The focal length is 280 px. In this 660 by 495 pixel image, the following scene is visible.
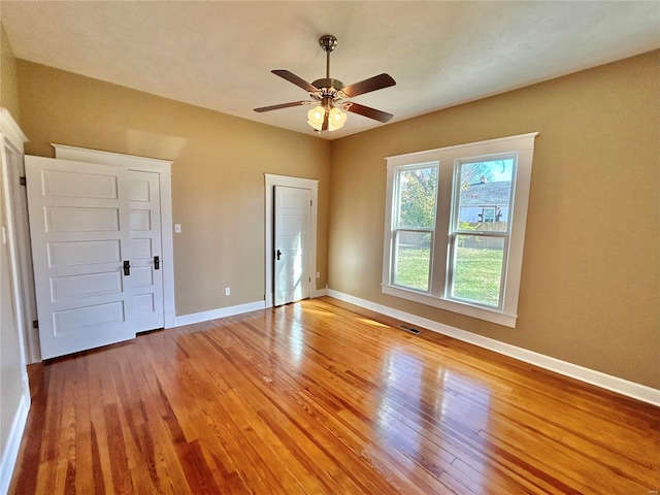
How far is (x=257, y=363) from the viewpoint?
292cm

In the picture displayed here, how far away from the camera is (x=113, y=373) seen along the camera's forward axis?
8.80ft

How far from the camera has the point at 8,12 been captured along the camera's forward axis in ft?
6.79

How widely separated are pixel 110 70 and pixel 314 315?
3798mm

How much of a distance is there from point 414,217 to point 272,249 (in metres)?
2.29

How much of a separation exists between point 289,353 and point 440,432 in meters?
1.69

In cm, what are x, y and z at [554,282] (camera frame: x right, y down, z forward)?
(229, 35, 289)

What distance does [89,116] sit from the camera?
3074 millimetres

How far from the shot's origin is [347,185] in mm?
5035

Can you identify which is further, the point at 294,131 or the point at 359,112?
the point at 294,131

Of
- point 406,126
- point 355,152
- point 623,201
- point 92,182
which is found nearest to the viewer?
point 623,201

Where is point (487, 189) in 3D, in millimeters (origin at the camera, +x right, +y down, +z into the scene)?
(1856, -688, 3336)

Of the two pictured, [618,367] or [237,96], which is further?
[237,96]

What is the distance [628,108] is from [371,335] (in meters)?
3.34

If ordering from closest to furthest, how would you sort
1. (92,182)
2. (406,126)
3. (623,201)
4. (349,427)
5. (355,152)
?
(349,427) → (623,201) → (92,182) → (406,126) → (355,152)

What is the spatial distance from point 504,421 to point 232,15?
3636mm

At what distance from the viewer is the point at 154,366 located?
2.83 m

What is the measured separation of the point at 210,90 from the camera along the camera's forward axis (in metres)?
3.26

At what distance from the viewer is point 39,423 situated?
2031 mm

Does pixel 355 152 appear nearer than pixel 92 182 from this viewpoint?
No

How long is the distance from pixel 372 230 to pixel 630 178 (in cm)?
293

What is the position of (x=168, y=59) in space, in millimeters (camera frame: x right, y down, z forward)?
(-1505, -1756, 2637)

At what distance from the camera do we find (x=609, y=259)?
8.45ft
